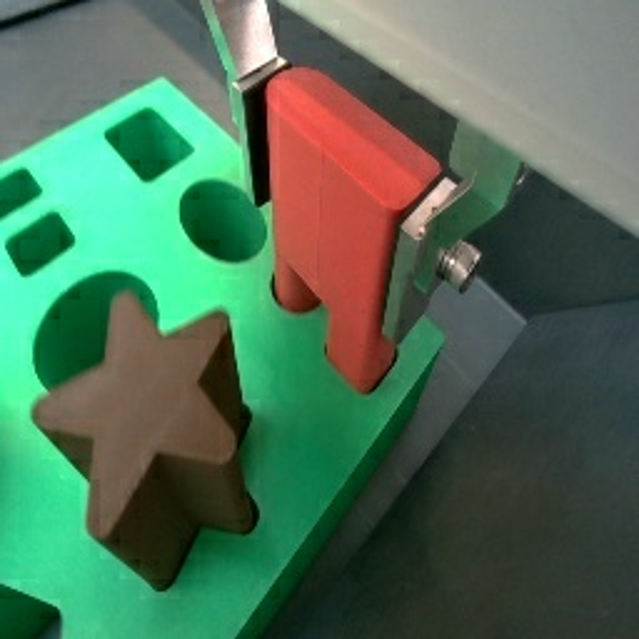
Q: How far away does the spot at pixel 383,405 sit from the point where this was shot?
A: 15.9 centimeters
Q: How far away does the spot at pixel 118,552 sit from the point where this was shot?
A: 9.5 centimeters
Q: How far away does the spot at pixel 582,263 sit from the point where this was shot?
A: 21.6 centimeters
Q: How far away does the spot at pixel 41,188 sit from the point where this was shot?
A: 21.1 centimeters
Q: How far away does the spot at pixel 522,537 sit from the point where this was shot?
A: 12.5 centimeters
Q: How far away does the spot at pixel 111,607 sit from the point where this was shot?
A: 12.4 centimeters
Q: Let me check the distance from the spot at pixel 111,607 to the spot at pixel 41,188.
A: 17.3 centimeters
Q: From this vantage point, how far off is the spot at pixel 572,118?
A: 6.1 centimeters
